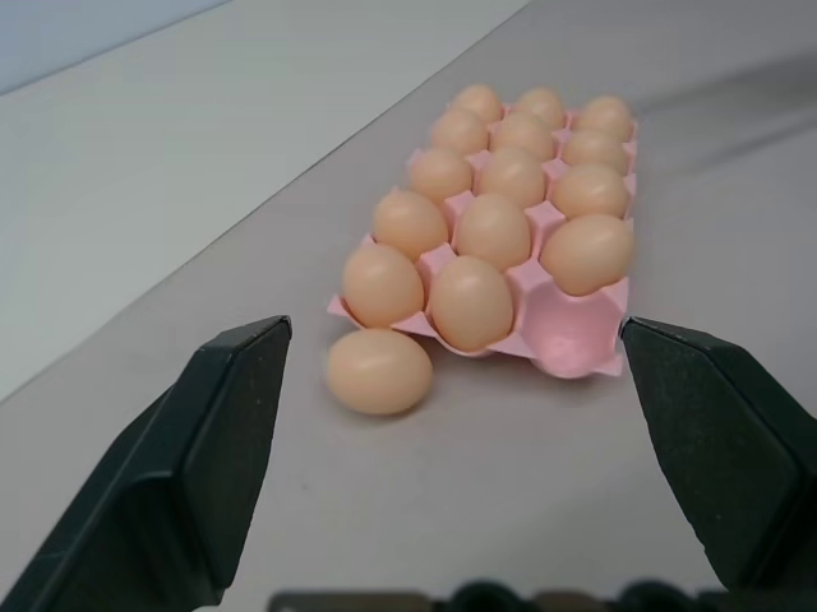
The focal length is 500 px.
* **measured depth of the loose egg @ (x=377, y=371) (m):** 0.211
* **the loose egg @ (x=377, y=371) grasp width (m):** 0.046
